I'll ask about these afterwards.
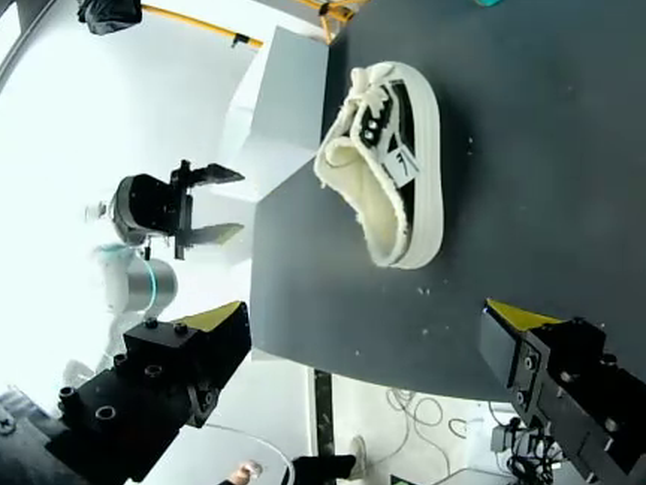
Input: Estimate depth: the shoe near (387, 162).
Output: Roughly 30.6 centimetres.
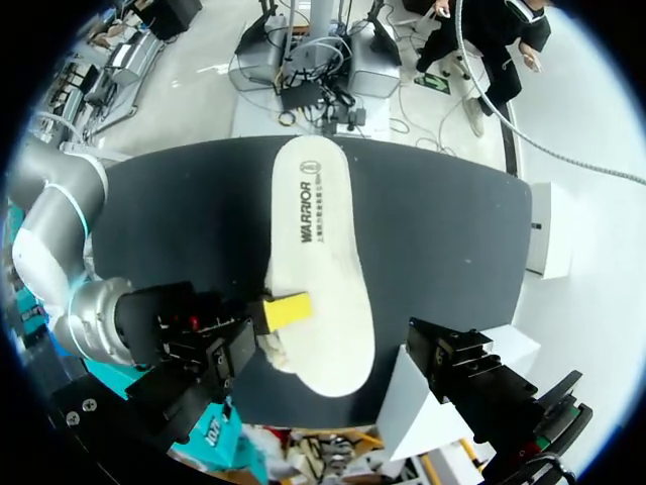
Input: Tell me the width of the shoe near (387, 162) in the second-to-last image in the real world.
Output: Roughly 13.8 centimetres.
